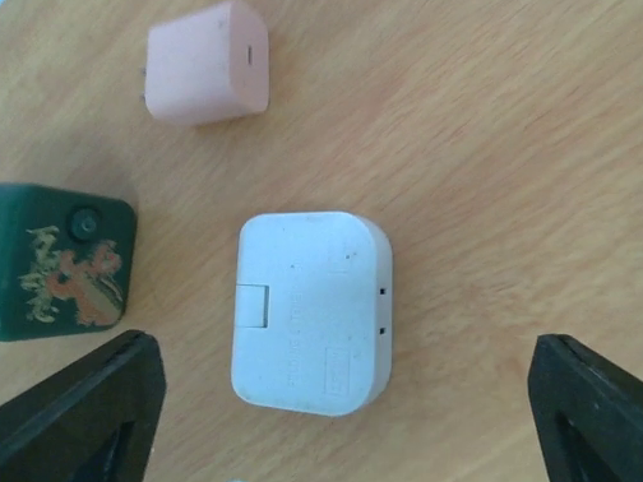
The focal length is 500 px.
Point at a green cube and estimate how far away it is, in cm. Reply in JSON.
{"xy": [35, 256], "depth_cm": 17.9}
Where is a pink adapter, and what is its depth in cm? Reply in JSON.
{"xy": [208, 56], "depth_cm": 18.8}
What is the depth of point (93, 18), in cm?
26.3
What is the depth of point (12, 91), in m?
0.28
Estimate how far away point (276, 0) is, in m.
0.21
